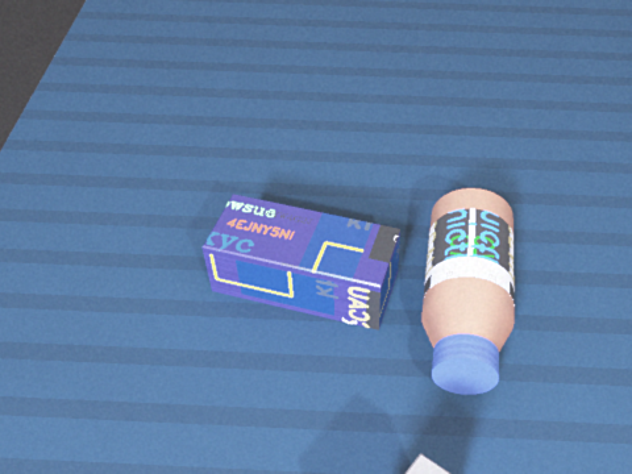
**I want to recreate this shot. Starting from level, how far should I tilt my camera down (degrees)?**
47 degrees.

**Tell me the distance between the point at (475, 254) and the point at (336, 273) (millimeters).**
67 mm.

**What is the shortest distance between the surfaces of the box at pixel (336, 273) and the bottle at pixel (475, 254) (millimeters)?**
15 mm.

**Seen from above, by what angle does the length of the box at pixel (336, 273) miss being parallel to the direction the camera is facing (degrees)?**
69 degrees.

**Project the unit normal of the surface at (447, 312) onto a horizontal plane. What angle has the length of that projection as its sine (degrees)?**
42 degrees.

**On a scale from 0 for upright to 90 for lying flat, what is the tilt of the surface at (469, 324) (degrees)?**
66 degrees.

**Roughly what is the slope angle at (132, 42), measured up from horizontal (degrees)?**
0 degrees.

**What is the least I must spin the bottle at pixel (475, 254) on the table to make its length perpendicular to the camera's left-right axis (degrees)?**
12 degrees.

